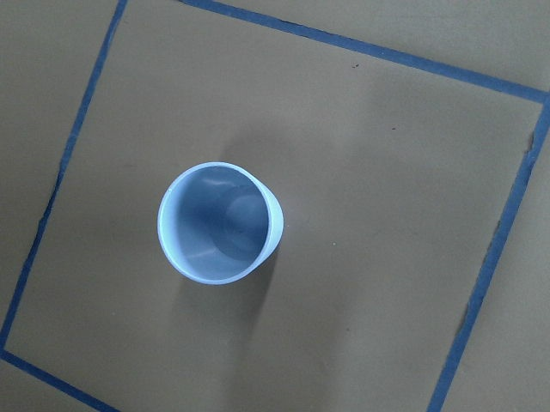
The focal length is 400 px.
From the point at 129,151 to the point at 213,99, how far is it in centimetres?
9.7

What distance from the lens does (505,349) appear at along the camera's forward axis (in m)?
0.315

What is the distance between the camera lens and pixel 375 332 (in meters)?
0.334

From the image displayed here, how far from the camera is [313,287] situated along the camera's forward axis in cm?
34.6

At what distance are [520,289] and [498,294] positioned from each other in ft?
0.056

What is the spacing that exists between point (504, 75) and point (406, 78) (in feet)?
0.253

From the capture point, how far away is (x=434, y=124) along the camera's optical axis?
333 mm

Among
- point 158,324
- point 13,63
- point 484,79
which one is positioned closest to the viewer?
point 484,79

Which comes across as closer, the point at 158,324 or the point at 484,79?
the point at 484,79

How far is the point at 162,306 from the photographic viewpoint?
1.219 feet

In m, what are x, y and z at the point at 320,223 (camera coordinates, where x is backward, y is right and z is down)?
(-0.347, 0.038, 0.017)

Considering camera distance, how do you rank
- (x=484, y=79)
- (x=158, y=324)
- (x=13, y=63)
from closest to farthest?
(x=484, y=79) → (x=158, y=324) → (x=13, y=63)

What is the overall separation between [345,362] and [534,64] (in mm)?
291

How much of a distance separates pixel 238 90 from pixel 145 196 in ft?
0.437

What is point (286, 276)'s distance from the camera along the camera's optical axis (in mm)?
351

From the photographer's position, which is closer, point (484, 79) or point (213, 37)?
point (484, 79)

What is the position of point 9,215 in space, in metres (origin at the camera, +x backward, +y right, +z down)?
(-0.406, -0.273, 0.012)

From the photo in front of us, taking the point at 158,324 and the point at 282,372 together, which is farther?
the point at 158,324

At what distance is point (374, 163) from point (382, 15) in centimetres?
13.0

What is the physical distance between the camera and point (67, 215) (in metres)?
0.394

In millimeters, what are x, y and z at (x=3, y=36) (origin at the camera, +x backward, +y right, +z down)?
(-419, -289, -179)

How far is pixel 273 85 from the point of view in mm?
361

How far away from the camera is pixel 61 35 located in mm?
405
